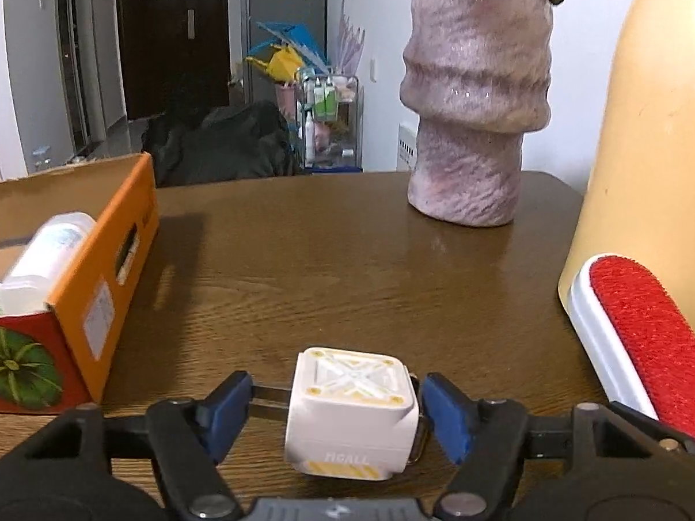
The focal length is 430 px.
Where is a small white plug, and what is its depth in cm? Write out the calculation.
Location: (350, 411)
Opposite edges: (289, 407), (419, 423)
Apparent span = √((419 - 289)² + (423 - 407)²) = 131 px
Real span ≈ 4.1 cm
Distance from the camera = focal length × real span / apparent span = 430 × 4.1 / 131 = 13.5 cm
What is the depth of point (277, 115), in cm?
135.0
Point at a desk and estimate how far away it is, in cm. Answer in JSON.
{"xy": [341, 265], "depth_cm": 32.5}
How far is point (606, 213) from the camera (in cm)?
22.1
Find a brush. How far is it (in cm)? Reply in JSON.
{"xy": [653, 345], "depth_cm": 14.7}
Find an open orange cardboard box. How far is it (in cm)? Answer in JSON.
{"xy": [110, 259], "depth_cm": 23.3}
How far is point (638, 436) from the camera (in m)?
0.07
